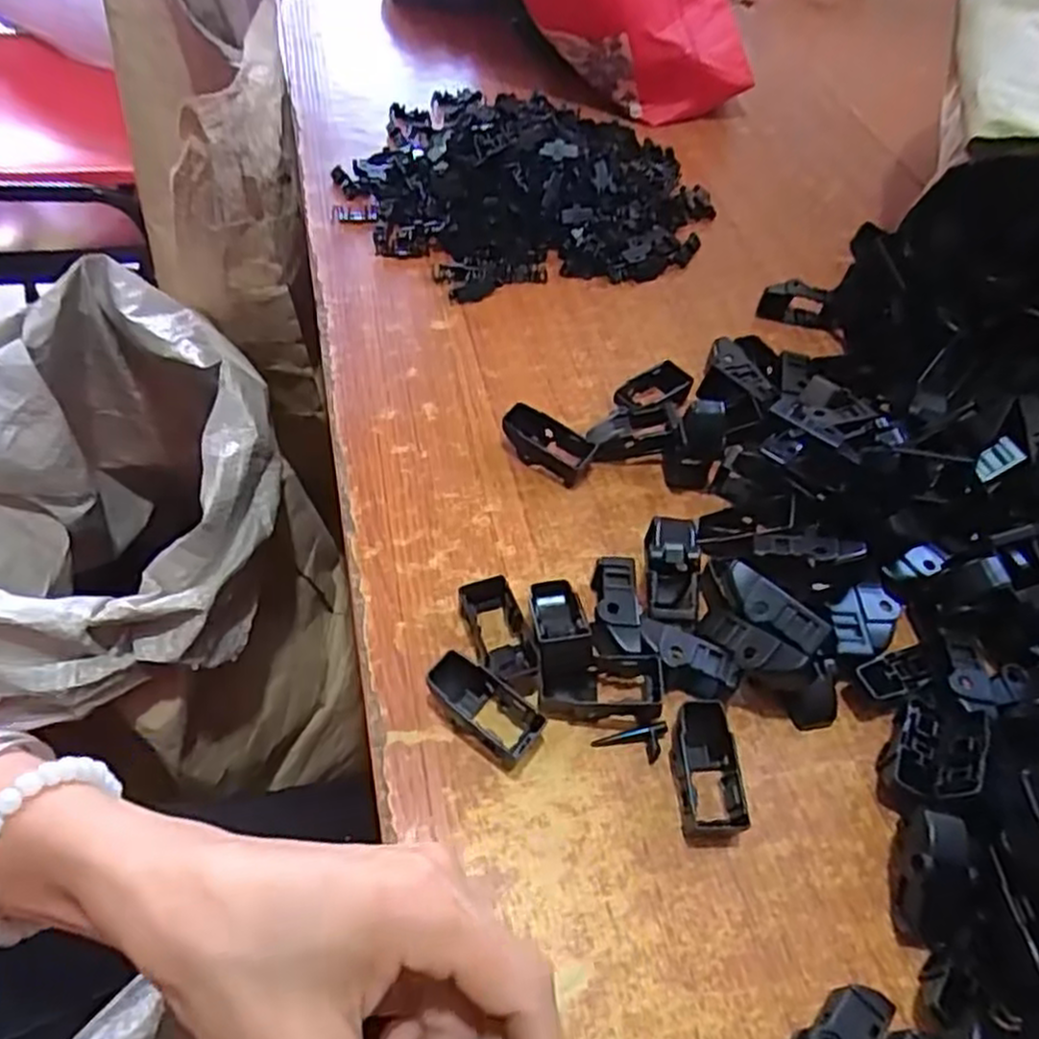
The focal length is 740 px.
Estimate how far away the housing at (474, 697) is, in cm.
30.8
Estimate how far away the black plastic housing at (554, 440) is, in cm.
39.5
